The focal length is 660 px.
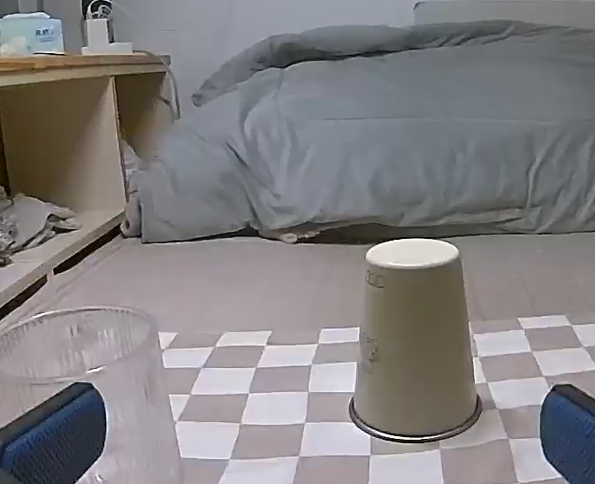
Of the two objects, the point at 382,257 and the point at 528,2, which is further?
the point at 528,2

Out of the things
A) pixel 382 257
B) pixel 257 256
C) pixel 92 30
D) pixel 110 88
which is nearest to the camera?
pixel 382 257

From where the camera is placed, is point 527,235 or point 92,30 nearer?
point 527,235

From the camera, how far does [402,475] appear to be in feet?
1.118

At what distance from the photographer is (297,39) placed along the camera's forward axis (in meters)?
1.322

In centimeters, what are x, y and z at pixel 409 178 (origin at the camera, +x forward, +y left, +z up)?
(105.8, -18.2, 10.3)

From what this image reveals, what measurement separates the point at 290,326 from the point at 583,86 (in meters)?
0.790

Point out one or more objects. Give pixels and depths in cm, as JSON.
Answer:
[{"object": "paper cup", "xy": [415, 339], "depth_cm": 37.0}]

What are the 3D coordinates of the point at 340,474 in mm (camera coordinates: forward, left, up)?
(346, -23, -127)

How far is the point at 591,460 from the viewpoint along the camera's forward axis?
0.358ft

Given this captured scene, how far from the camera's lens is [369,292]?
1.254ft

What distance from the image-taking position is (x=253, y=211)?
1096mm

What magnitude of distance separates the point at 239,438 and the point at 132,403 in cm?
16.1

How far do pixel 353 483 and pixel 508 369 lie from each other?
16.4 centimetres

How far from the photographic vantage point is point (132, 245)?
3.531 feet

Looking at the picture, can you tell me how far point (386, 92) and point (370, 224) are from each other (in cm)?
25.7

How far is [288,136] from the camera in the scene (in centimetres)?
109.9

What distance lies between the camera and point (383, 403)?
0.382 meters
